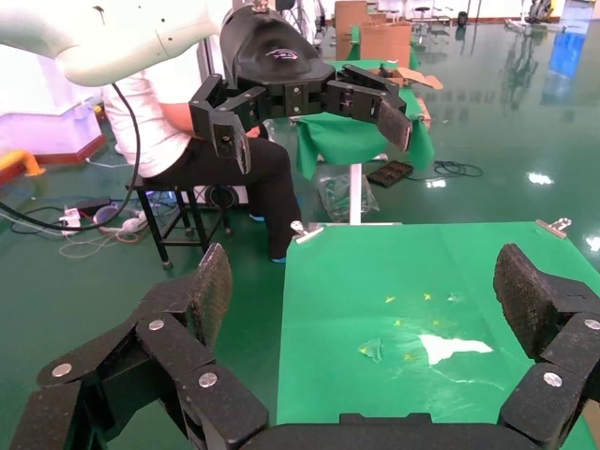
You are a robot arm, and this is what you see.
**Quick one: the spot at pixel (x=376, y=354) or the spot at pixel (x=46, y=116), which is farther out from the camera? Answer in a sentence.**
Looking at the spot at pixel (x=46, y=116) and the spot at pixel (x=376, y=354), the one further back is the spot at pixel (x=46, y=116).

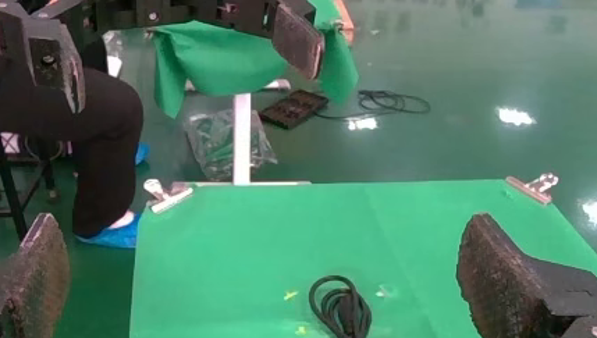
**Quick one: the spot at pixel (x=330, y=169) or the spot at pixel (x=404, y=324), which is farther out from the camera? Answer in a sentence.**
Looking at the spot at pixel (x=404, y=324) and the spot at pixel (x=330, y=169), the one further back is the spot at pixel (x=330, y=169).

